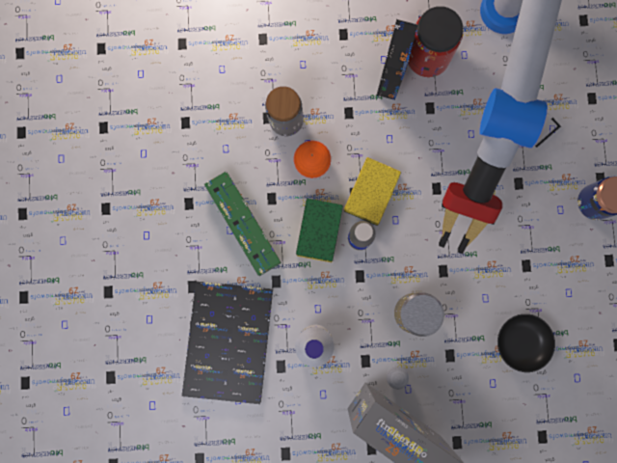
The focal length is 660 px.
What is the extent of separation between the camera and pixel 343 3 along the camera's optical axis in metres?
1.275

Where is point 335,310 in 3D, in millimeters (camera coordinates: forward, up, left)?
(1215, -146, -51)

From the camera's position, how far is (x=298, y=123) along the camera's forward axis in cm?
119.7

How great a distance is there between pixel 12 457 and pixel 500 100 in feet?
3.416

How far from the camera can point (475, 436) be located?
3.891 ft

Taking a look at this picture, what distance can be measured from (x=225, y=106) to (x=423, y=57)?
383mm

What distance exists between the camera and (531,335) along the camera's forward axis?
1.198m

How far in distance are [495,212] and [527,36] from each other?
27.1 cm

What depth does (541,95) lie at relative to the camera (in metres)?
1.248

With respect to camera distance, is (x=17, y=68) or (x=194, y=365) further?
(x=17, y=68)

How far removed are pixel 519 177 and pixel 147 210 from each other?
70.3 centimetres

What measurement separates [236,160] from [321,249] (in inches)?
9.39

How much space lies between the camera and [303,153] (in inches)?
46.61

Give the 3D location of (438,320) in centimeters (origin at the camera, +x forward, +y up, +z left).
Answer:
(110.0, -15.0, -21.9)

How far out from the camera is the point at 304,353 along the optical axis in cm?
107.4

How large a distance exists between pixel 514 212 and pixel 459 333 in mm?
249

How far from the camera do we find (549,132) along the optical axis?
1238mm

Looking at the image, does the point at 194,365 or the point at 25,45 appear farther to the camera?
the point at 25,45

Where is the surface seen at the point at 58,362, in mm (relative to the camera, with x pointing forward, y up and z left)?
(1216, -240, 458)

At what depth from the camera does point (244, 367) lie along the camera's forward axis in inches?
47.00
